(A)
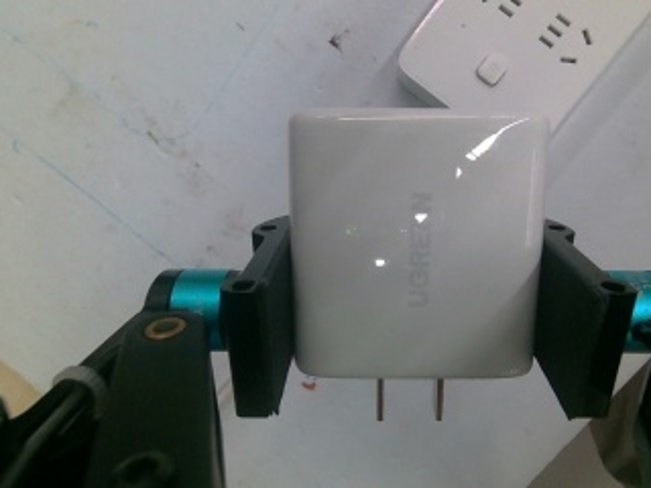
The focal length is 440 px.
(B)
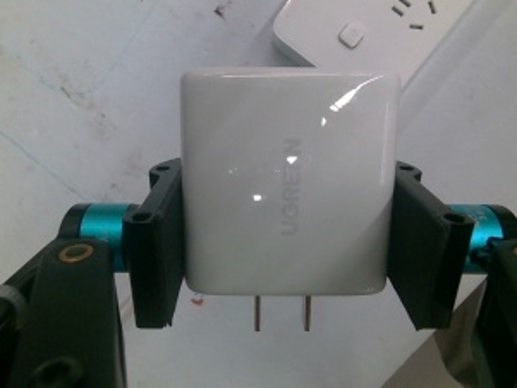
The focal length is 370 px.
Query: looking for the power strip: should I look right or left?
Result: right
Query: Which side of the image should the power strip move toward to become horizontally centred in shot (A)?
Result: left
